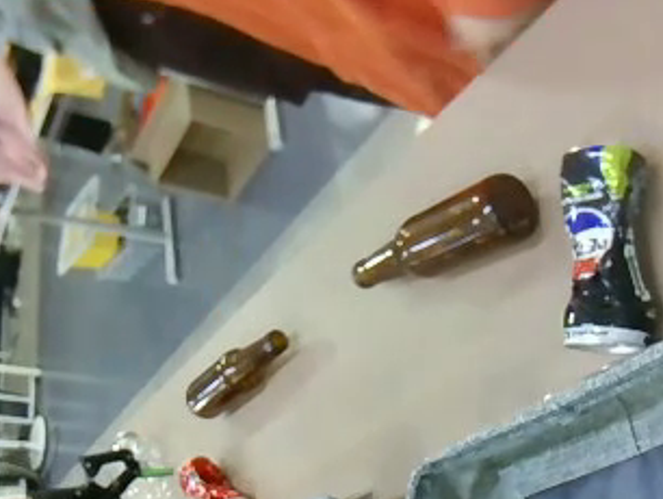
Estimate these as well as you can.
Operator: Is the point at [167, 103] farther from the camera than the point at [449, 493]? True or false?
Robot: True.
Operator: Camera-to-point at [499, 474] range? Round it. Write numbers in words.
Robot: Fifty-four centimetres.
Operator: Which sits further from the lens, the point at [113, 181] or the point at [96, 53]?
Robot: The point at [113, 181].
